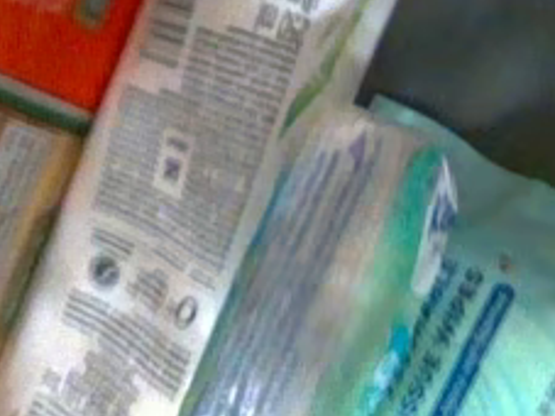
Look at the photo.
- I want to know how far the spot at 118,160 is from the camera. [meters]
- It's roughly 0.167 meters from the lens.
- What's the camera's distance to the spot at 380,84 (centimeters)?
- Somewhere near 20.4 centimeters.
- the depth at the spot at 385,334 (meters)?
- It's 0.161 meters away.
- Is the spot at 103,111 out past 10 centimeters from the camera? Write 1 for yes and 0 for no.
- 1
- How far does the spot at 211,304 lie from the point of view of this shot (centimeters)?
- Approximately 16.2 centimeters.
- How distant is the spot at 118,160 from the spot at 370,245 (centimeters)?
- Roughly 5.5 centimeters in a straight line.
